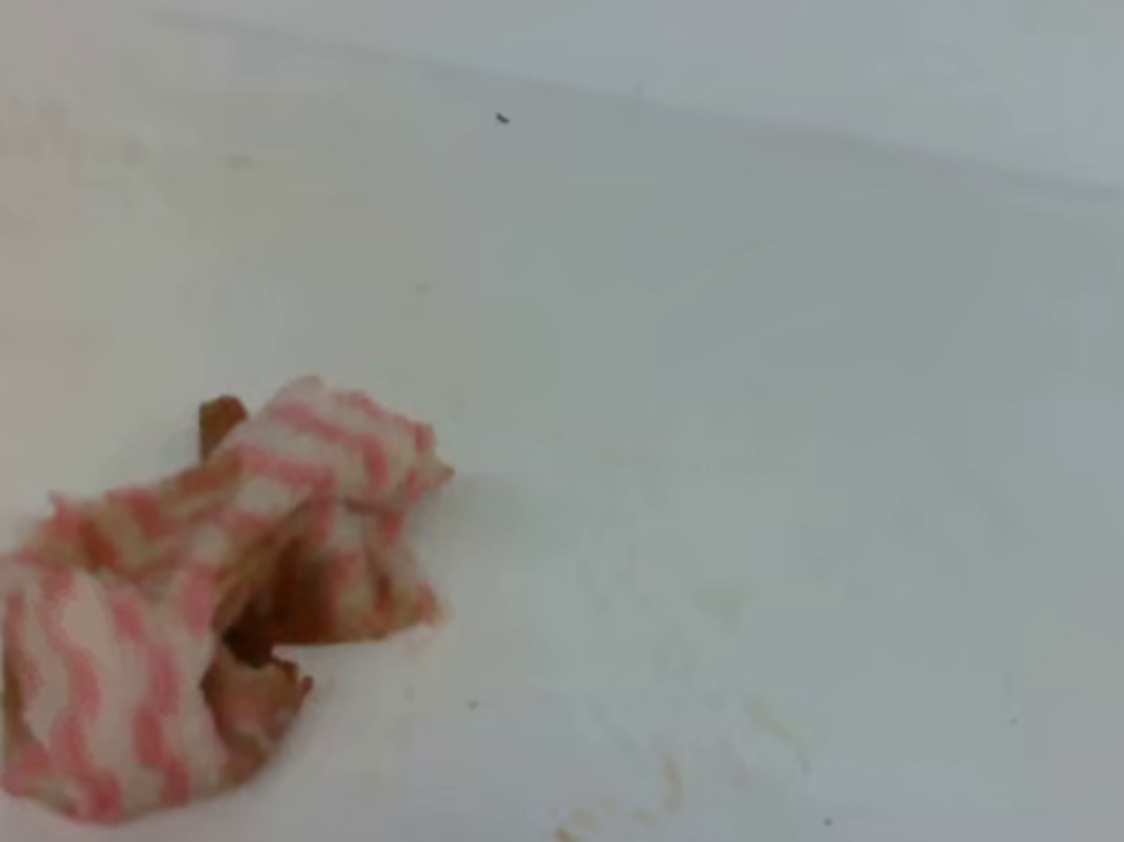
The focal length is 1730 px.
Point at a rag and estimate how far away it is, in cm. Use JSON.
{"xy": [209, 598], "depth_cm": 31.6}
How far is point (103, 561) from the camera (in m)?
0.339
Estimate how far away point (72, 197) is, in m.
0.478
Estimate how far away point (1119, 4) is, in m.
0.562
